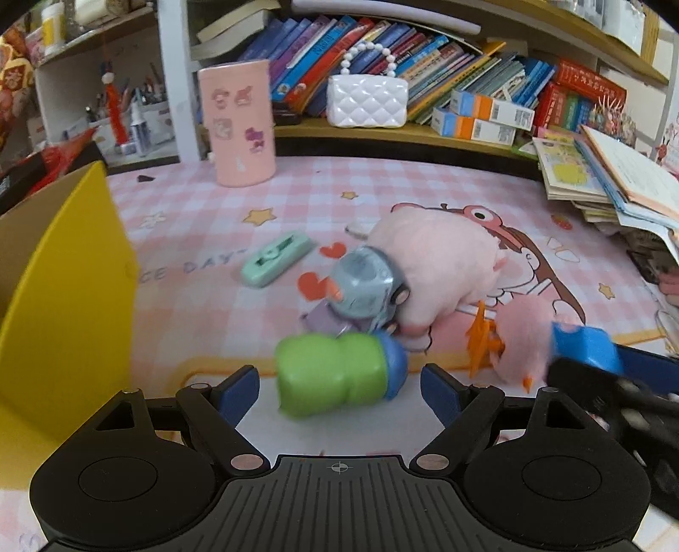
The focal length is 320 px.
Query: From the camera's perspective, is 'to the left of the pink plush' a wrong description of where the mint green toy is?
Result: No
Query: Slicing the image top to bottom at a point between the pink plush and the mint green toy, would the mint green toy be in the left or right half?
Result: Left
